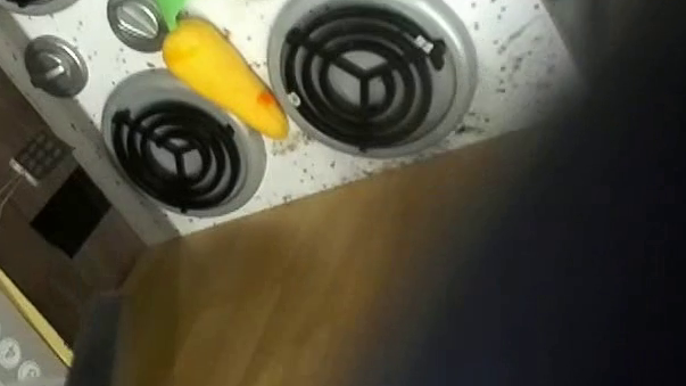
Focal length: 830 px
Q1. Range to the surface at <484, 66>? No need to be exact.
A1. Somewhere near 539 mm.

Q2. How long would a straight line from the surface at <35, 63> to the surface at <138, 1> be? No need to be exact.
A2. I'd say 117 mm.

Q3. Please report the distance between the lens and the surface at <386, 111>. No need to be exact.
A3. It's 568 mm away.

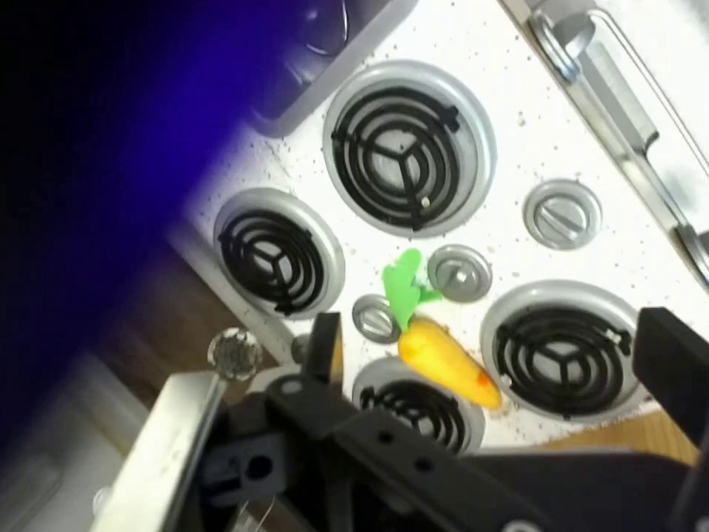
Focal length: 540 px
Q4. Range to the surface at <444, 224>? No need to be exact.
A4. Somewhere near 412 mm.

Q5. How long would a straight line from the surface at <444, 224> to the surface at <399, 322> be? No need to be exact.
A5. I'd say 107 mm.

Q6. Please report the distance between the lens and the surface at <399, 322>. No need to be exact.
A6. It's 474 mm away.

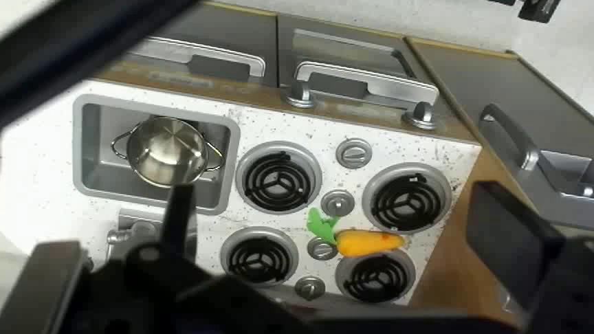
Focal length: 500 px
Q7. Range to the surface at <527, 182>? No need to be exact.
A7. Somewhere near 724 mm.

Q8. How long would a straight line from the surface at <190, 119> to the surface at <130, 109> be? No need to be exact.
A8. I'd say 93 mm.

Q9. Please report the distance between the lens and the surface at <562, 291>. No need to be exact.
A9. It's 96 mm away.

